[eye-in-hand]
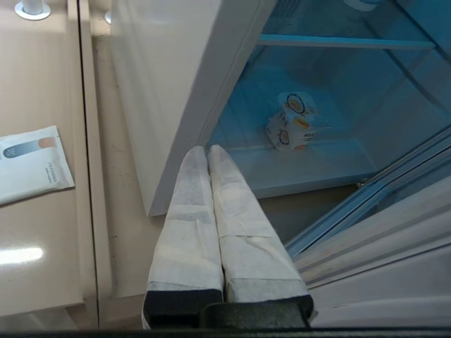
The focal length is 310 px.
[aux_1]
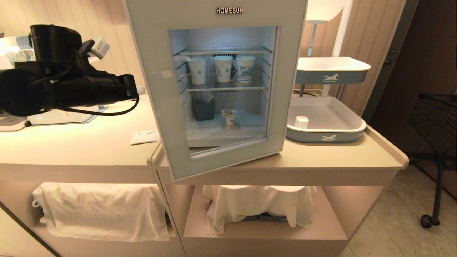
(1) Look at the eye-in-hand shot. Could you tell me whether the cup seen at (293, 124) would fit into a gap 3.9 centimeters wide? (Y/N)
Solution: N
